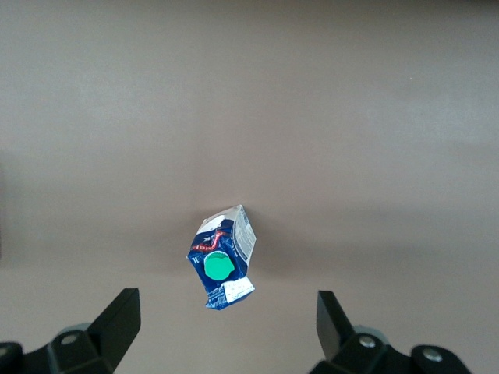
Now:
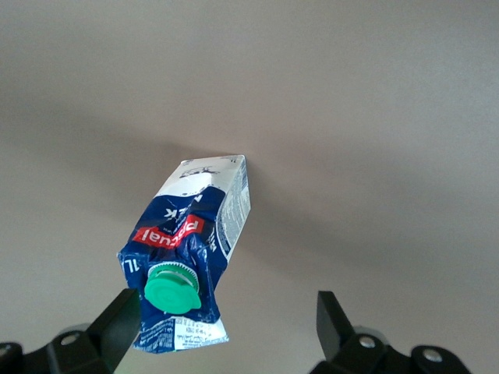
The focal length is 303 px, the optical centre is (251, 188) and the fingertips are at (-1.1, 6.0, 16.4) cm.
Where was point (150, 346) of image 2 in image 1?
[214, 303]
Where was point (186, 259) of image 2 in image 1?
[221, 248]
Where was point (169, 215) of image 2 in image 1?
[206, 240]
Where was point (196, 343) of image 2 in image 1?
[238, 294]
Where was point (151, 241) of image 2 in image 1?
[201, 249]
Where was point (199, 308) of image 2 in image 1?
[234, 269]
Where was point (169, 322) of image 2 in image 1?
[221, 289]
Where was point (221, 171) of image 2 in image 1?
[228, 213]
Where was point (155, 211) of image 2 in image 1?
[198, 239]
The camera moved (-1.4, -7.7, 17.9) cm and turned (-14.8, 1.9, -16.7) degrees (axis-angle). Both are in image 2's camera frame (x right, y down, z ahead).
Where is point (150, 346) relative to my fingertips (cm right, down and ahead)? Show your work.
Same point in image 1: (214, 303)
Lens distortion: small
Corrected for the turn = (214, 303) rotated by (14.8, -1.9, 16.7) degrees = (187, 205)
Shift in y = 205 - 346 = -141 px
Pixels from centre = 205 - 188 = 17 px
Depth = (focal length · move down - pixels from centre · move ahead) / shift = (303 · (-7.7) - 17 · 17.9) / (-141) = (-2333.1 - 304.3) / (-141) = -2637.4 / (-141) = 18.7 cm
Right of the camera ≈ -6.3 cm
Down from the camera ≈ 9.9 cm
From the fingertips = (right, down, depth) - fingertips = (-6.3, 9.9, 18.7) - (-1.1, 6.0, 16.4) = (-5.2, 3.9, 2.3) cm
Is that point where the fingertips would close? no
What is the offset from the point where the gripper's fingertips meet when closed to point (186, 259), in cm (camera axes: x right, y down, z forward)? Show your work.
Same point in image 1: (221, 248)
Lens distortion: small
Corrected for the turn = (221, 248) rotated by (14.8, -1.9, 16.7) degrees = (207, 158)
Shift in y = 158 - 259 = -101 px
Pixels from centre = 158 - 188 = -30 px
Depth = (focal length · move down - pixels from centre · move ahead) / shift = (303 · (-7.7) - (-30) · 17.9) / (-101) = (-2333.1 - (-537)) / (-101) = -1796.1 / (-101) = 17.8 cm
Right of the camera = (x - centre x) · depth / focal length = (186 - 251) · 17.8 / 303 = -3.8 cm
Down from the camera = (y - centre y) · depth / focal length = (259 - 188) · 17.8 / 303 = 4.2 cm
From the fingertips = (right, down, depth) - fingertips = (-3.8, 4.2, 17.8) - (-1.1, 6.0, 16.4) = (-2.7, -1.8, 1.4) cm
Is that point where the fingertips would close? no
